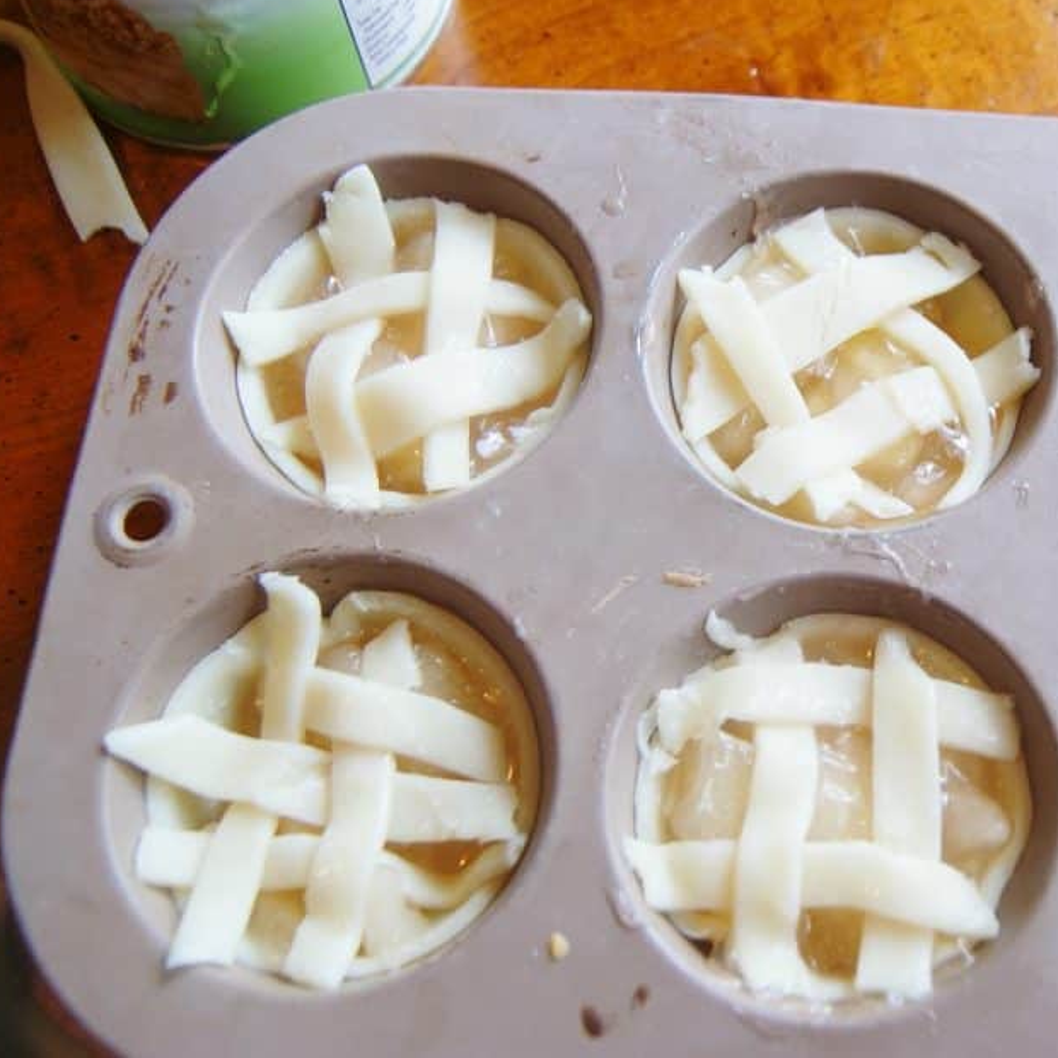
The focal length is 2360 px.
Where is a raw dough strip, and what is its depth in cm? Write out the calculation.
Position in the image: (306, 780)
Opposite edges: (106, 739), (514, 826)
Size in pixels = √((514 − 106)² + (826 − 739)²) = 417 px
True size ≈ 6.5 cm
Distance from the camera = focal length × true size / size in pixels = 2360 × 6.5 / 417 = 36.8 cm
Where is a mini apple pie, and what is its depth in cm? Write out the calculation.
Position in the image: (333, 787)
Opposite edges: (169, 953), (500, 659)
Size in pixels = √((500 − 169)² + (953 − 659)²) = 443 px
True size ≈ 6.9 cm
Distance from the camera = focal length × true size / size in pixels = 2360 × 6.9 / 443 = 36.8 cm
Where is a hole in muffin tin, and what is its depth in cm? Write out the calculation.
Position in the image: (224, 625)
Opposite edges: (106, 835), (511, 625)
Size in pixels = √((511 − 106)² + (835 − 625)²) = 456 px
True size ≈ 7.2 cm
Distance from the camera = focal length × true size / size in pixels = 2360 × 7.2 / 456 = 37.3 cm
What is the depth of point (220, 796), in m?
0.362
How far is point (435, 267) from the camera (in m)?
0.398
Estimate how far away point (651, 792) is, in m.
0.370
